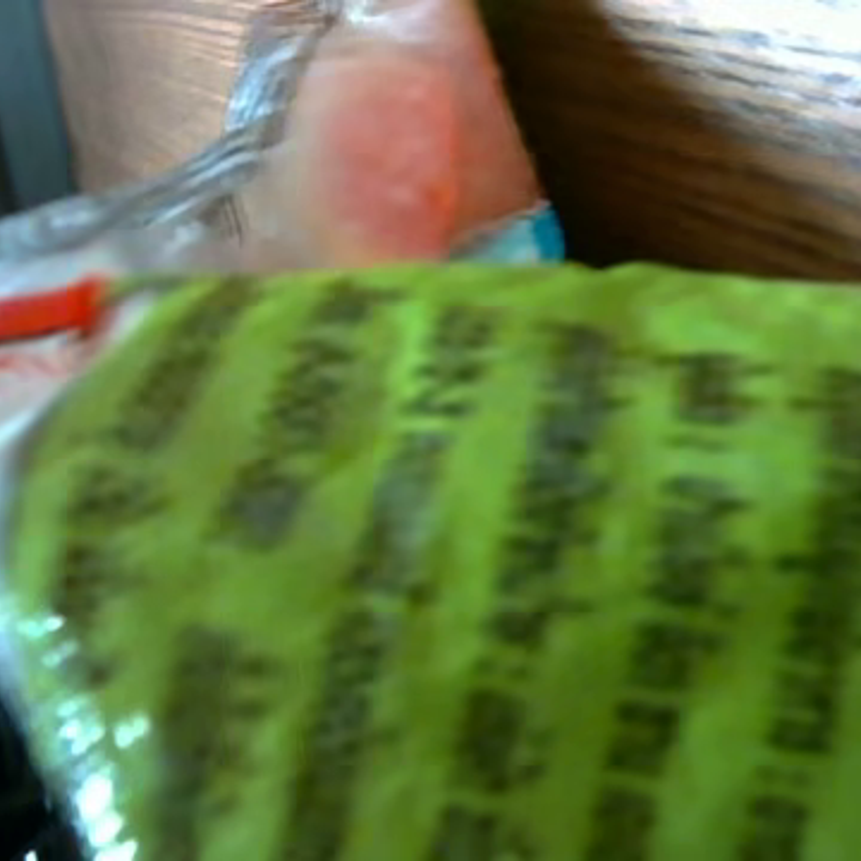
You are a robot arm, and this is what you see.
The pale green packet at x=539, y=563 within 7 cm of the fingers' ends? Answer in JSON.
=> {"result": true}
